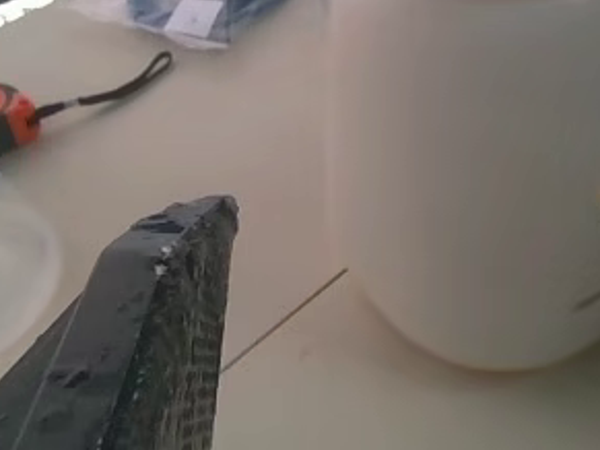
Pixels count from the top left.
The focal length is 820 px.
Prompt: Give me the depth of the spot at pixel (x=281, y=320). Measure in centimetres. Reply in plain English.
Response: The spot at pixel (x=281, y=320) has a depth from the camera of 35.4 centimetres.

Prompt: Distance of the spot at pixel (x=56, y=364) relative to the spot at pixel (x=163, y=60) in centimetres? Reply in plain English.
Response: A string stretched from the spot at pixel (x=163, y=60) to the spot at pixel (x=56, y=364) would measure 49.0 centimetres.

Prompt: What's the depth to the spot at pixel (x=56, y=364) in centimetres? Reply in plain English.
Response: The z-distance from the camera to the spot at pixel (x=56, y=364) is 6.7 centimetres.

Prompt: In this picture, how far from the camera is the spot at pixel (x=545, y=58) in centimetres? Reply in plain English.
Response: The range from the camera to the spot at pixel (x=545, y=58) is 24.2 centimetres.

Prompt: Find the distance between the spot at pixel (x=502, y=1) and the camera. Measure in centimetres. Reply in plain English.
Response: Relative to the camera, the spot at pixel (x=502, y=1) sits at a depth of 23.7 centimetres.

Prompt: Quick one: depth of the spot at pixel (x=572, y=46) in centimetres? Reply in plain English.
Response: The spot at pixel (x=572, y=46) has a depth from the camera of 24.0 centimetres.

